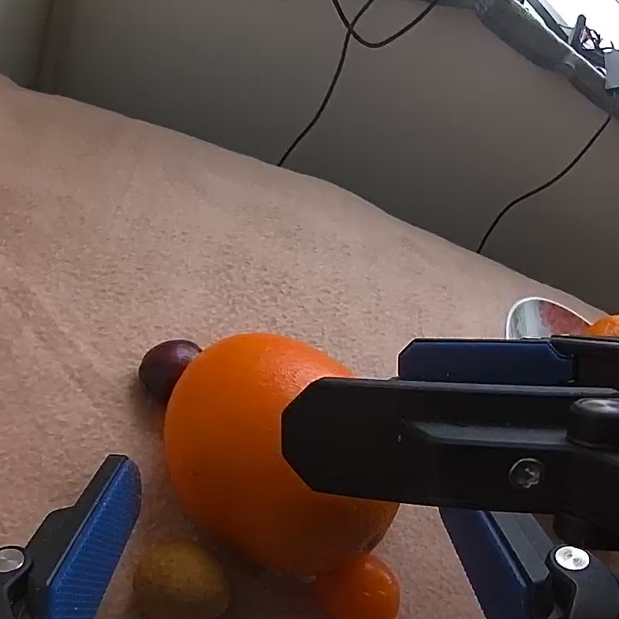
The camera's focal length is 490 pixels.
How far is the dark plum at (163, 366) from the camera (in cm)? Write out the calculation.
Actual size ≈ 2.2 cm
Edge pixels: (147, 393), (181, 339)
Apparent size = √((181 - 147)² + (393 - 339)²) = 64 px
Depth = focal length · actual size / apparent size = 490 · 2.2 / 64 = 16.8 cm
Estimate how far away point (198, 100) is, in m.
0.403
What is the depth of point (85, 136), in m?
0.251
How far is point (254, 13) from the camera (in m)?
0.347
